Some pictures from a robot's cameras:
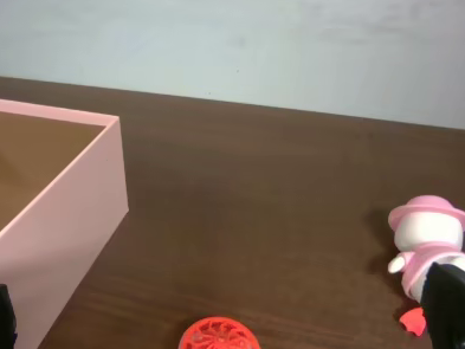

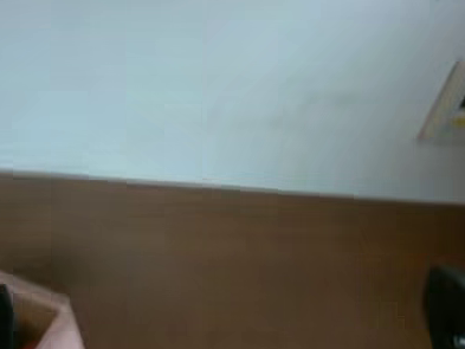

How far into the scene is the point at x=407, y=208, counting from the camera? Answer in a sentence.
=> The estimated depth of the point at x=407, y=208 from the camera is 0.694 meters.
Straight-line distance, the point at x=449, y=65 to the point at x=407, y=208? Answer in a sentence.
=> A straight line from the point at x=449, y=65 to the point at x=407, y=208 would be 0.257 meters long.
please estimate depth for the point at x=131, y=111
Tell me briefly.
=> The point at x=131, y=111 sits 0.571 meters from the camera.
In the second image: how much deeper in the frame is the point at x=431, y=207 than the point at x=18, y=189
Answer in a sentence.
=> Depth-wise, the point at x=431, y=207 exceeds the point at x=18, y=189 by 0.093 meters.
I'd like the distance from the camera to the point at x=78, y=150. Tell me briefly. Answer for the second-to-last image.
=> The point at x=78, y=150 sits 0.344 meters from the camera.
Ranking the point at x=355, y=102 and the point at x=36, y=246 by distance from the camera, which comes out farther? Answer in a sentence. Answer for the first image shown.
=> Depth comparison of the point at x=355, y=102 and the point at x=36, y=246: the farther is the point at x=355, y=102.
